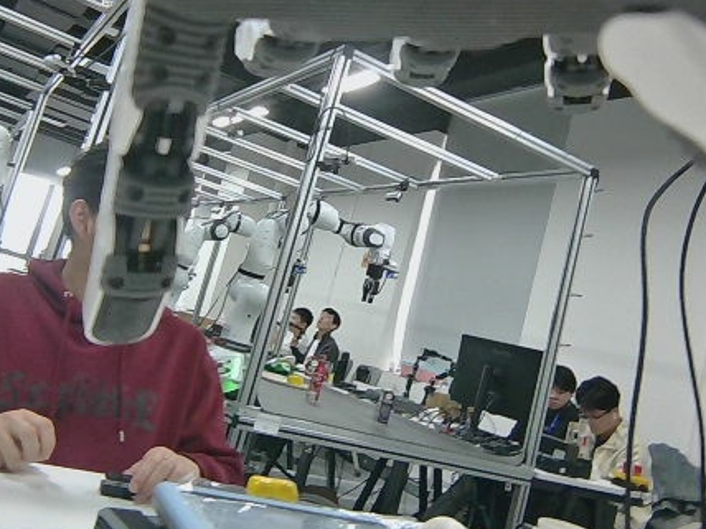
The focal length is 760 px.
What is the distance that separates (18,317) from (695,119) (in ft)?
4.419

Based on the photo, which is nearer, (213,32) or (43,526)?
(213,32)

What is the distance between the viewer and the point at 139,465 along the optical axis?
1.051 m

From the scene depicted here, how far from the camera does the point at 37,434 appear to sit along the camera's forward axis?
0.995 m

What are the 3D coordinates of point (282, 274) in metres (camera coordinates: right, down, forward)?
(-0.215, 0.029, 2.345)

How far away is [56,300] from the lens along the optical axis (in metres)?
1.344

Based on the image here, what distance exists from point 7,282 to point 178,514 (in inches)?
32.82

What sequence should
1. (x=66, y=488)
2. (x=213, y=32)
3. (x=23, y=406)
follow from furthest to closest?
(x=23, y=406) > (x=66, y=488) > (x=213, y=32)

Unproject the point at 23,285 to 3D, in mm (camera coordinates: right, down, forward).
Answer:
(-575, 37, 1338)

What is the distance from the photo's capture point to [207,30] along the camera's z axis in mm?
108

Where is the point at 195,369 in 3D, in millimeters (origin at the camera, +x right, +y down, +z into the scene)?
(-292, 195, 1429)

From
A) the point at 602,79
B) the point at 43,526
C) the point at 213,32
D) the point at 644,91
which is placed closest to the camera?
the point at 644,91

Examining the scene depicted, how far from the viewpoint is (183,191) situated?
0.136 meters

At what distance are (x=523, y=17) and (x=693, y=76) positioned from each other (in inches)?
0.92

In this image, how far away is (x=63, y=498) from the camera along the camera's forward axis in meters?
0.933

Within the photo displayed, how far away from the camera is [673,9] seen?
80 millimetres

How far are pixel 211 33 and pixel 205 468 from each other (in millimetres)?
1176

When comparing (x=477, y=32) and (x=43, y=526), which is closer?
(x=477, y=32)

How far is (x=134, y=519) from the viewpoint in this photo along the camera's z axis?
2.345ft

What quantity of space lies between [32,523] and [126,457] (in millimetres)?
457

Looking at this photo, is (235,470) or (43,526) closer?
(43,526)

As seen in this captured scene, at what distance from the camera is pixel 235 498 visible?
2.476 ft

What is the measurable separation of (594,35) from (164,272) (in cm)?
9.1
